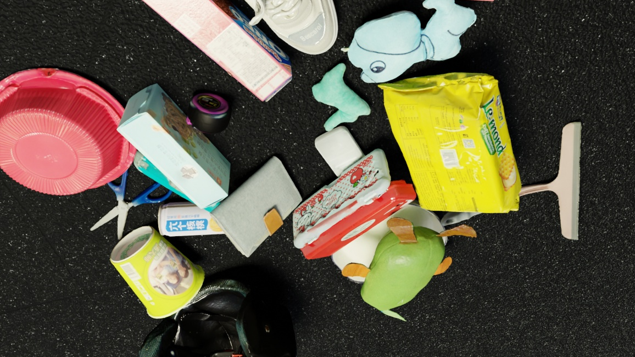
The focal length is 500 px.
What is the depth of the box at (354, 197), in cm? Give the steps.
Edges: (304, 256), (410, 184)
Physical size ≈ 19.9 cm
Size in the image = √((410 − 304)² + (256 − 184)²) = 128 px
Depth = focal length × physical size ÷ size in the image = 500 × 19.9 ÷ 128 = 77.7 cm
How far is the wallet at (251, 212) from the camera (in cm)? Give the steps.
Edges: (227, 236), (291, 178)
Physical size ≈ 13.3 cm
Size in the image = √((291 − 227)² + (236 − 178)²) = 86 px
Depth = focal length × physical size ÷ size in the image = 500 × 13.3 ÷ 86 = 77.3 cm
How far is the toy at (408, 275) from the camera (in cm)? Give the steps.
Edges: (465, 225), (389, 316)
Physical size ≈ 19.8 cm
Size in the image = √((465 − 389)² + (316 − 225)²) = 119 px
Depth = focal length × physical size ÷ size in the image = 500 × 19.8 ÷ 119 = 83.2 cm
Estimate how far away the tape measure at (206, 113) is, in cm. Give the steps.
Edges: (187, 113), (231, 113)
Physical size ≈ 5.9 cm
Size in the image = 231 − 187 = 44 px
Depth = focal length × physical size ÷ size in the image = 500 × 5.9 ÷ 44 = 67.0 cm
